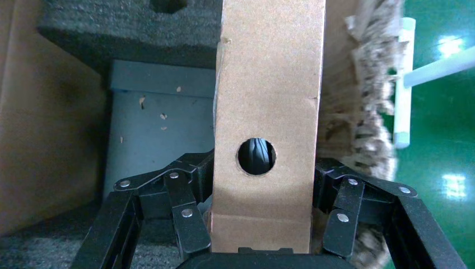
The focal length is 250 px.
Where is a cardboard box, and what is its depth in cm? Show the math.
Pixel: (271, 52)
Endpoints: (215, 123), (315, 127)
Size in pixels = sqrt((315 - 215)^2 + (127 - 123)^2) = 100 px
Actual size ≈ 4.9 cm
Depth = focal length * actual size / size in pixels = 250 * 4.9 / 100 = 12.2 cm
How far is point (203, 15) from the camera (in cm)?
27.1
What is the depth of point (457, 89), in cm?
107.8
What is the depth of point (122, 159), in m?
0.354
